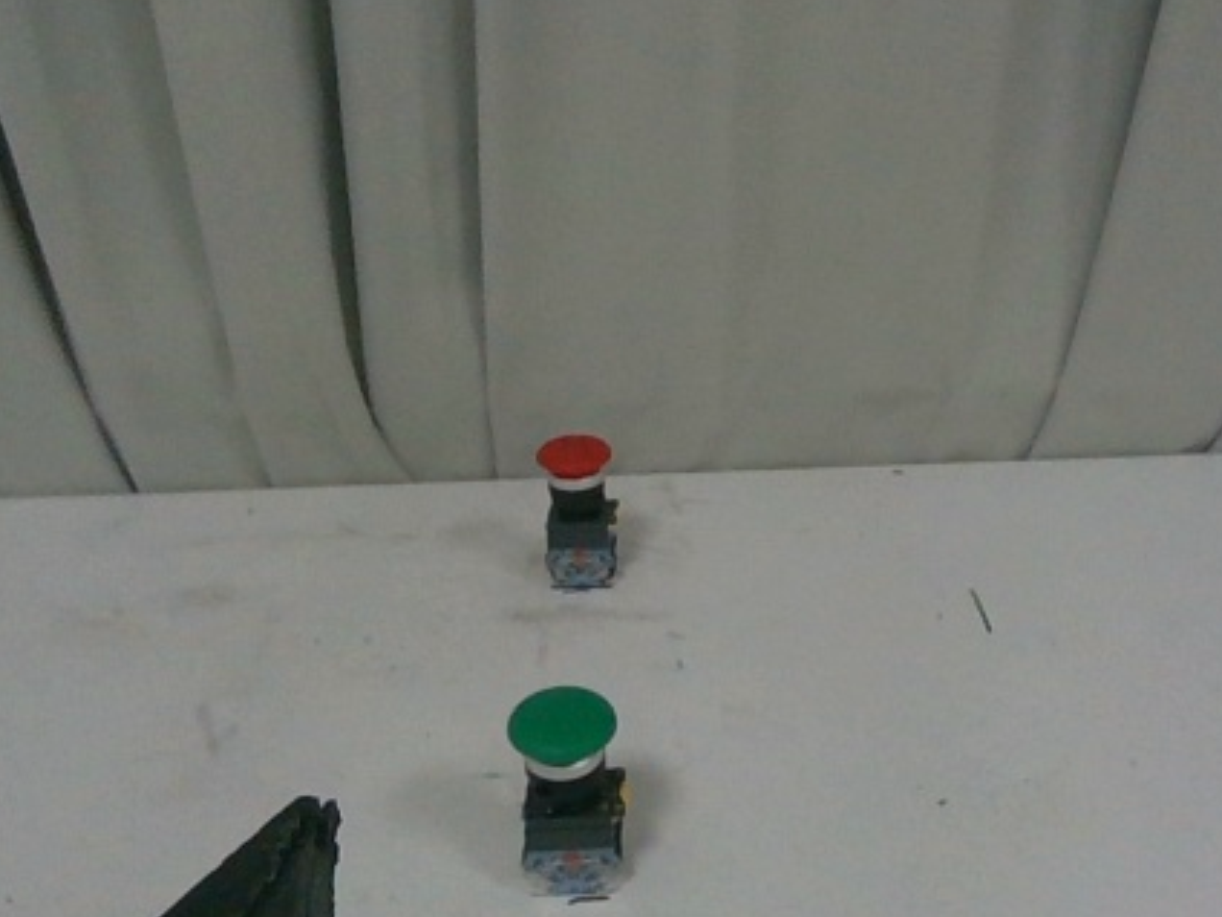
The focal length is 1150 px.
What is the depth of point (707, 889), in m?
0.43
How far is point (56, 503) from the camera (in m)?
0.70
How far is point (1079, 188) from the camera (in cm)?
61.6
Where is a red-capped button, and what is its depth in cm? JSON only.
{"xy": [569, 457], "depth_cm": 58.2}
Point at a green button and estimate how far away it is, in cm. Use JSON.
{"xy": [563, 725], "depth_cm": 39.7}
